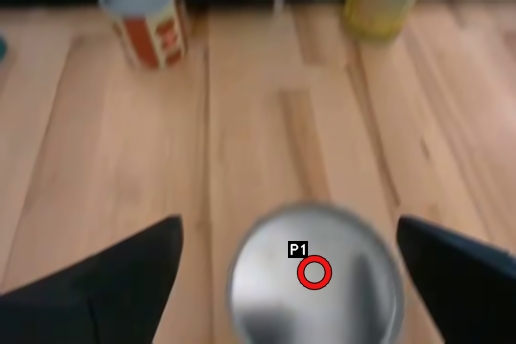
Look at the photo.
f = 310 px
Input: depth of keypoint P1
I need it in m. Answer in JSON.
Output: {"result_m": 0.119}
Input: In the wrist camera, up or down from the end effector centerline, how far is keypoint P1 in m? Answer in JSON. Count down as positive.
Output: {"down_m": 0.021}
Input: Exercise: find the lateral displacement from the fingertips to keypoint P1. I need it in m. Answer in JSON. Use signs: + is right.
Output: {"right_m": 0.008}
